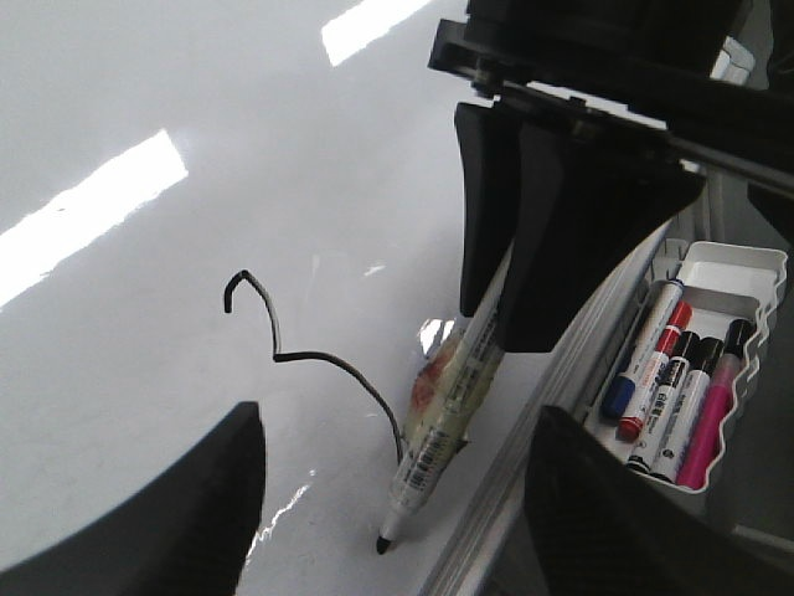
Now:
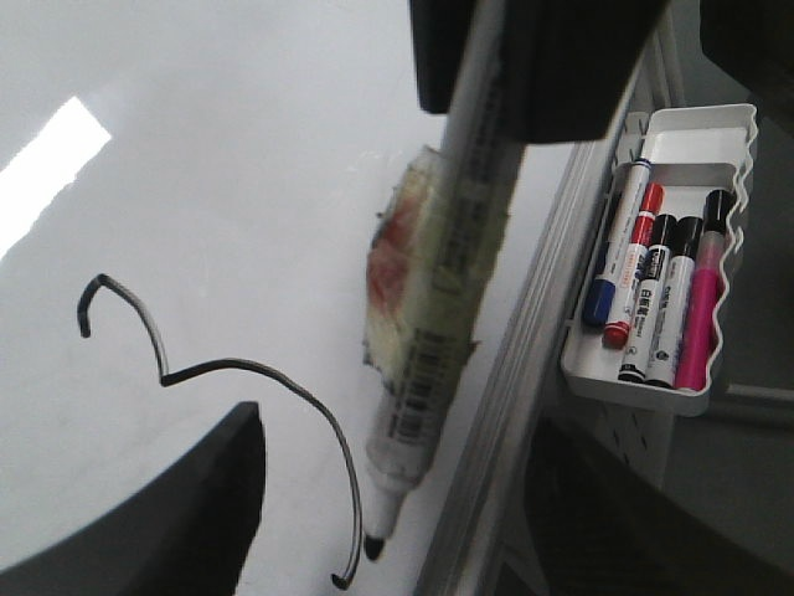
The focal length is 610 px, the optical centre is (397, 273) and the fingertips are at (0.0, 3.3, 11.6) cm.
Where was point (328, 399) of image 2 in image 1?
[389, 401]
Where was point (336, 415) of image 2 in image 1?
[395, 415]
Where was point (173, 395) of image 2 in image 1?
[280, 370]
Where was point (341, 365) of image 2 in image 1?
[401, 378]
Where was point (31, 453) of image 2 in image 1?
[177, 387]
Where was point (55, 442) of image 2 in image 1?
[194, 383]
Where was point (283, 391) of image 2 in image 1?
[358, 387]
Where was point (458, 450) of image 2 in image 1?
[484, 468]
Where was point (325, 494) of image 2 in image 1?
[378, 475]
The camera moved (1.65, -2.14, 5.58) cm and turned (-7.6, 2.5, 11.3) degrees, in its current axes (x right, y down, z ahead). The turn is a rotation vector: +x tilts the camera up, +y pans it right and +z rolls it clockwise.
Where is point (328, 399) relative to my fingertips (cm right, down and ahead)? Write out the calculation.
Same point in image 1: (389, 401)
Lens distortion: small
With the camera's turn undone = (389, 401) rotated by (7.6, -2.5, -11.3) degrees = (380, 321)
Shift in y = 321 - 399 = -78 px
Pixels from centre = 321 - 273 = 48 px
Depth = (focal length · move down - pixels from centre · move ahead) / shift = (610 · (-2.14) - 48 · 5.58) / (-78) = (-1305.4 - 267.84) / (-78) = -1573.24 / (-78) = 20.2 cm
Right of the camera = (x - centre x) · depth / focal length = (328 - 397) · 20.2 / 610 = -2.3 cm
Down from the camera = (y - centre y) · depth / focal length = (399 - 273) · 20.2 / 610 = 4.2 cm
From the fingertips = (right, down, depth) - fingertips = (-2.3, 4.2, 20.2) - (0.0, 3.3, 11.6) = (-2.3, 0.9, 8.6) cm
Between the fingers? no
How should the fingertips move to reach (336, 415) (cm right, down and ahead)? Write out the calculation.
Same point in image 1: (395, 415)
Lens distortion: small
With the camera's turn undone = (395, 415) rotated by (7.6, -2.5, -11.3) degrees = (388, 333)
Shift in y = 333 - 415 = -82 px
Pixels from centre = 333 - 273 = 60 px
Depth = (focal length · move down - pixels from centre · move ahead) / shift = (610 · (-2.14) - 60 · 5.58) / (-82) = (-1305.4 - 334.8) / (-82) = -1640.2 / (-82) = 20.0 cm
Right of the camera = (x - centre x) · depth / focal length = (336 - 397) · 20.0 / 610 = -2.0 cm
Down from the camera = (y - centre y) · depth / focal length = (415 - 273) · 20.0 / 610 = 4.7 cm
From the fingertips = (right, down, depth) - fingertips = (-2.0, 4.7, 20.0) - (0.0, 3.3, 11.6) = (-2.0, 1.4, 8.4) cm
Between the fingers? no
